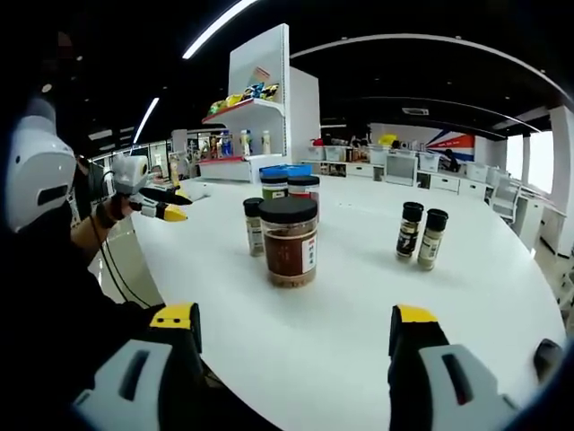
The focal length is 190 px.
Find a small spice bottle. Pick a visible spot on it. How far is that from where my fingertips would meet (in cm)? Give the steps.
Where the fingertips would meet: pixel (312, 293), depth ≈ 12.8 cm
Small spice bottle: pixel (255, 226), depth ≈ 34.4 cm
Ahead = object depth − fingertip depth = 34.4 − 12.8 = 21.6 cm
Right of the fingertips ≈ -8.8 cm
Down from the fingertips ≈ -3.6 cm
Total distance = √(ahead² + right² + down²) = √(21.6² + (-8.8)² + (-3.6)²) = 23.6 cm
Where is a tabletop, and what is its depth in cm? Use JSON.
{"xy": [359, 304], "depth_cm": 23.2}
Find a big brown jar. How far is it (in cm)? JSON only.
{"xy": [288, 241], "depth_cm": 24.6}
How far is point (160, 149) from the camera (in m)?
5.137
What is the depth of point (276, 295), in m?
0.260
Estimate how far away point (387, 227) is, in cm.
46.5
